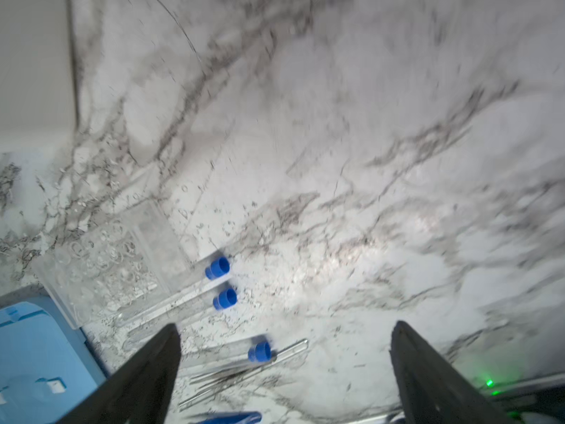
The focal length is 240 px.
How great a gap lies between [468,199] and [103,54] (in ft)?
0.995

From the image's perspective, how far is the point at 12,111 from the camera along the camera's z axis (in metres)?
0.161

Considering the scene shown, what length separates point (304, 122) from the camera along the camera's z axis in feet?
0.578

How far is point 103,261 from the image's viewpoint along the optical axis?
256mm

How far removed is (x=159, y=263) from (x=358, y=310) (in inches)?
7.74

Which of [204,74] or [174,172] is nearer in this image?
[204,74]

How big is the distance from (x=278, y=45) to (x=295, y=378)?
28.4 cm

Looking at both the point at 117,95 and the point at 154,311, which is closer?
the point at 117,95

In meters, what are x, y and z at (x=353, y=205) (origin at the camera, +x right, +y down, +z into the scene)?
(0.056, -0.005, 0.187)

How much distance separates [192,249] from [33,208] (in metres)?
0.189

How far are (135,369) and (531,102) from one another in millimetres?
239

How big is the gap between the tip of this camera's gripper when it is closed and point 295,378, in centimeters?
19.1

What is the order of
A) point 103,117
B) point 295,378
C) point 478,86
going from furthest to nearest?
1. point 295,378
2. point 103,117
3. point 478,86

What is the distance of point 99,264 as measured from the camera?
0.259 m

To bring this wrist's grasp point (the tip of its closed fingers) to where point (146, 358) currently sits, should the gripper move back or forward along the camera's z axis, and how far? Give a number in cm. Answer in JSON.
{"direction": "back", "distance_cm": 2.0}

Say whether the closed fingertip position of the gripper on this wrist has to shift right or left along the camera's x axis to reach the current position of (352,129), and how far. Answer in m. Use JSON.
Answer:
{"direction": "right", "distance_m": 0.052}

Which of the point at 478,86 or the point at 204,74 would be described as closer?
the point at 478,86

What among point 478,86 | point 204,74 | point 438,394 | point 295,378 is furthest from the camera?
point 295,378

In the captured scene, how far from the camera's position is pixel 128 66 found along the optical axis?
19.0 cm

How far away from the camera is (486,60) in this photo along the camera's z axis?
14.5 cm

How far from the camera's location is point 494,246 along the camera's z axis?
175 millimetres

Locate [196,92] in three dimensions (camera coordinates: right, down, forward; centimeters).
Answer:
(-6.8, -8.9, 18.5)

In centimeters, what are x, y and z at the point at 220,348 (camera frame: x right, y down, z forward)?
(-6.6, 13.6, 25.9)

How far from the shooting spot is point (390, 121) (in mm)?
165

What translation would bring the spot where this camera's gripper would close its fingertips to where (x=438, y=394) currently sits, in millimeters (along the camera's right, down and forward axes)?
(46, 2, -26)

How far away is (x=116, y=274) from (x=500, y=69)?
14.40 inches

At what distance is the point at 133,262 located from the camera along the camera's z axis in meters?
0.248
